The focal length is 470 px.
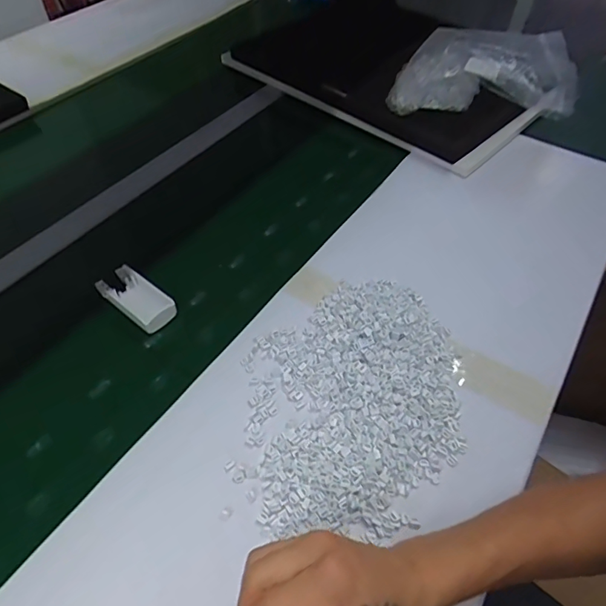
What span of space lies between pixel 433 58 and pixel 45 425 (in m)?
0.745

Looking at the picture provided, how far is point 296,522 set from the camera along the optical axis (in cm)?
42.3

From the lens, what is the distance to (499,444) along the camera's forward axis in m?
0.473

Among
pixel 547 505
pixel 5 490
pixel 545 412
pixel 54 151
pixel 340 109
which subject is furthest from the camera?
pixel 54 151

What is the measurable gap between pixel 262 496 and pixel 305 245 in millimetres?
346

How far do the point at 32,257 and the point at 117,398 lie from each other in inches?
10.68

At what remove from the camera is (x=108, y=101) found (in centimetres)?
94.8

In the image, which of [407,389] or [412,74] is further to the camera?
[412,74]

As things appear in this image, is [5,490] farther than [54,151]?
No

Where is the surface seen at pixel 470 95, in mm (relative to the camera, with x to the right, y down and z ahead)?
(272, -335, 758)

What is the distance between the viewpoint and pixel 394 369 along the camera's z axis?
516 mm

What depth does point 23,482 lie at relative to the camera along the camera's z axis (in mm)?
453

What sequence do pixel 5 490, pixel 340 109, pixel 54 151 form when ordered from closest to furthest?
pixel 5 490 < pixel 340 109 < pixel 54 151

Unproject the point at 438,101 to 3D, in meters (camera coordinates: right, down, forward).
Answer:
(0.231, -0.344, 0.801)

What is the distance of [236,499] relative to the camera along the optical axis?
436 millimetres

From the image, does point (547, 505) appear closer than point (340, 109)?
Yes

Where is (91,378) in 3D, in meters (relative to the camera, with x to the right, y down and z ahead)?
(-0.237, 0.085, 0.524)

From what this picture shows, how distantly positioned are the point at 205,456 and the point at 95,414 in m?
0.138

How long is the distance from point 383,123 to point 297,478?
612mm

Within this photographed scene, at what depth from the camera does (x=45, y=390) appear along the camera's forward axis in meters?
0.512

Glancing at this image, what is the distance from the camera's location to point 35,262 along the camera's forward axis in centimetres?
64.2

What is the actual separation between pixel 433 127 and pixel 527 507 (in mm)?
595

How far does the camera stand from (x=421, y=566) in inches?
13.10
